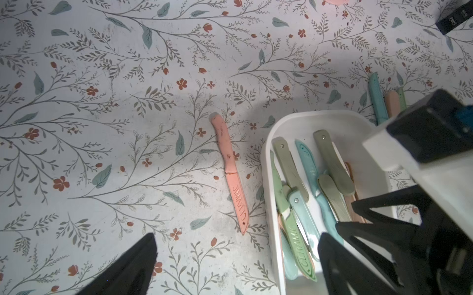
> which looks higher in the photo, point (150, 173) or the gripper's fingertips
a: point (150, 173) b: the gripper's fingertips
a
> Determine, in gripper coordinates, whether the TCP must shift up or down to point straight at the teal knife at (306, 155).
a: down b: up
a
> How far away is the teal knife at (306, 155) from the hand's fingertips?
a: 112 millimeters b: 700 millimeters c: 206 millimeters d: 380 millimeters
c
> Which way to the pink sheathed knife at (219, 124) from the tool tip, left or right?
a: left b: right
a
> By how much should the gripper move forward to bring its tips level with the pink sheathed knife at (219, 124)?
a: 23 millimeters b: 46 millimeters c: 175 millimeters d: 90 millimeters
c
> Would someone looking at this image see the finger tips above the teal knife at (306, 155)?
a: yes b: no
b
